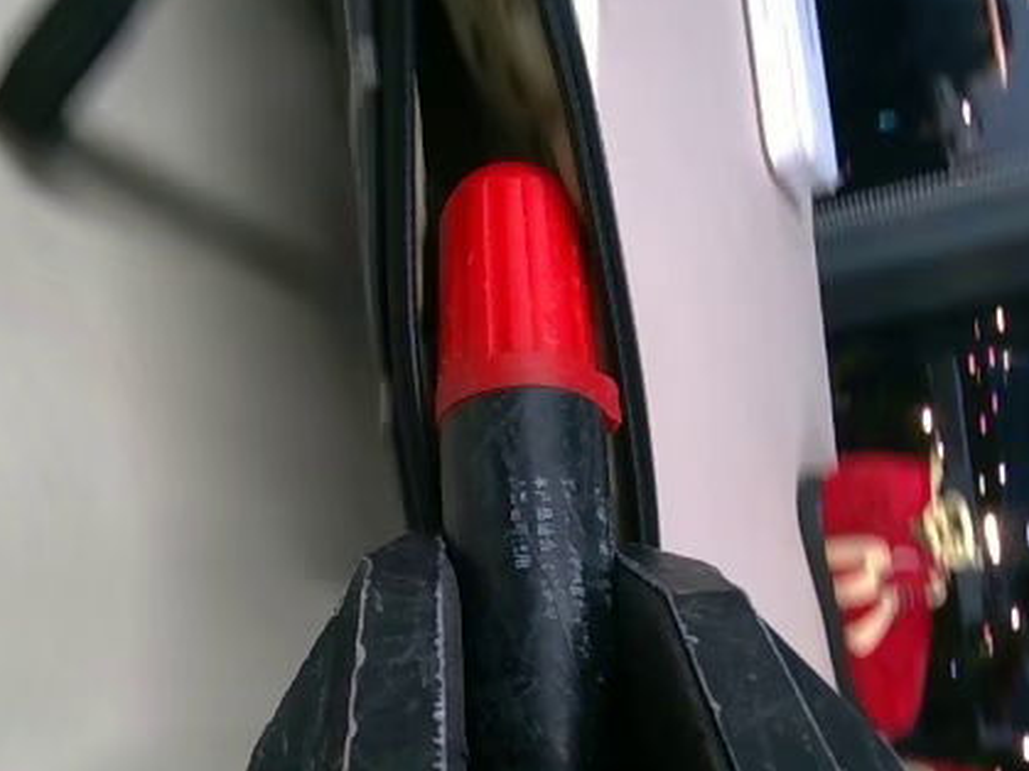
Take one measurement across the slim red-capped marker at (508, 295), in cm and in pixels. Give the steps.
Real size: about 1.7 cm
Endpoints: (441, 294), (590, 298)
Size in the image = sqrt((590 - 441)^2 + (298 - 294)^2) = 149 px
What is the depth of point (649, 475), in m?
0.12
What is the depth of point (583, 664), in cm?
8.2
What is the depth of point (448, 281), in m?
0.11
